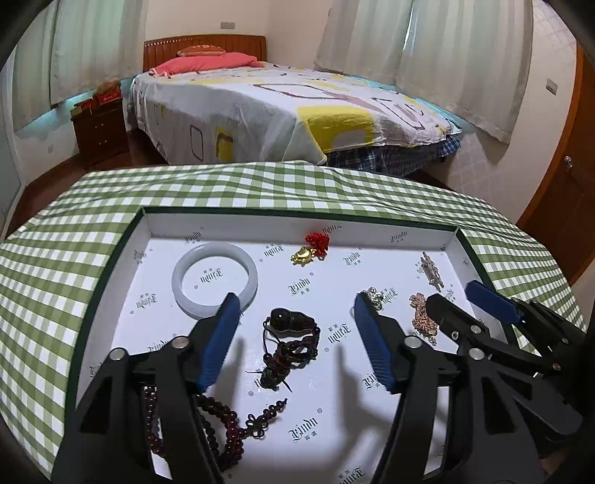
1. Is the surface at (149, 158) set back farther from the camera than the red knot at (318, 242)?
Yes
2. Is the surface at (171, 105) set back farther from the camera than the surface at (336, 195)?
Yes
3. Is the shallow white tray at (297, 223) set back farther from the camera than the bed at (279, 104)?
No
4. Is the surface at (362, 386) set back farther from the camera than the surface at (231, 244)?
No
